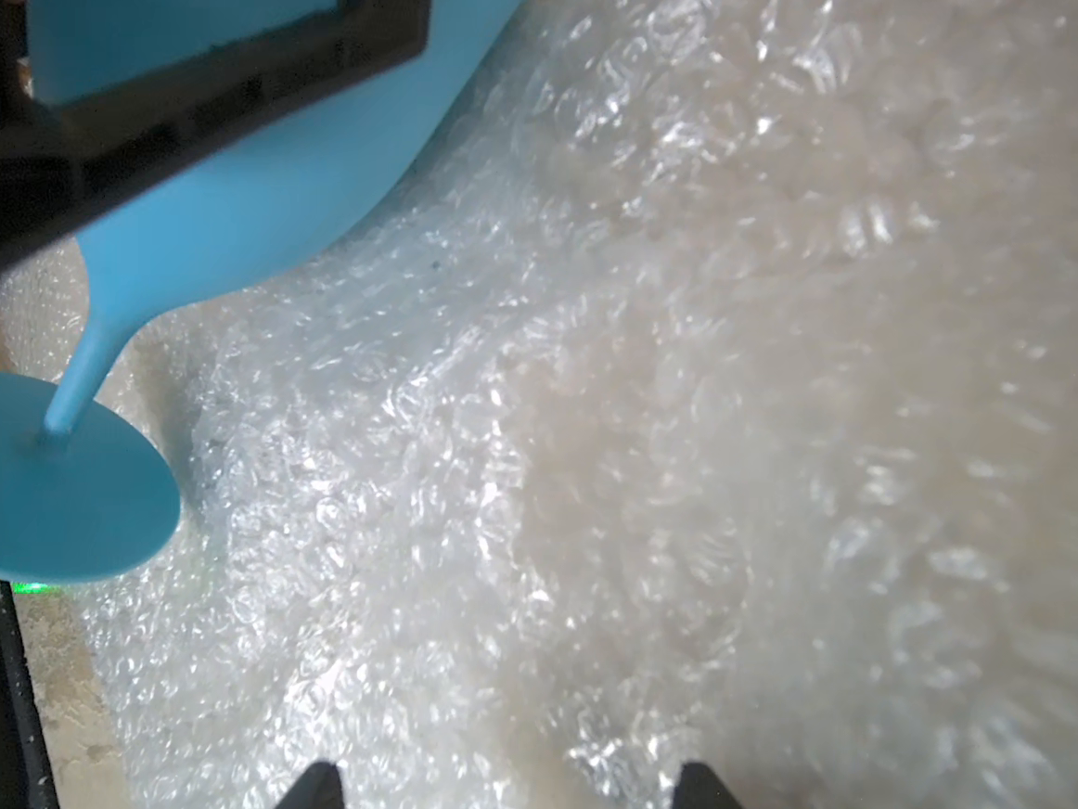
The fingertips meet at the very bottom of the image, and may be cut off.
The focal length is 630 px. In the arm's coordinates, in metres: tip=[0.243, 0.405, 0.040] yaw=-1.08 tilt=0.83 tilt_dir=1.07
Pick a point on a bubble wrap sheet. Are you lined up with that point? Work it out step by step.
Bubble wrap sheet: at (818, 424)
Where the gripper would land if lowered straight down: (586, 755)
Gap right in the picture ≈ 0.045 m
Gap up in the picture ≈ 0.055 m
Picture right, in the arm's axes = (cos(yaw), sin(yaw)) = (cos(-1.08), sin(-1.08)) = (0.471, -0.882)
Picture up, in the arm's axes = (-sin(yaw), cos(yaw)) = (0.882, 0.471)
Move = gap right * picture right + gap up * picture up = 0.045 * (0.471, -0.882) + 0.055 * (0.882, 0.471) = (0.070, -0.014) m
New position = tip + move = (0.243, 0.405) + (0.070, -0.014) = (0.313, 0.391) m
Distance to move = sqrt(0.070^2 + (-0.014)^2) = 0.071 m
Lined up (within 0.02 m)? 0.071 >= 0.02, so no
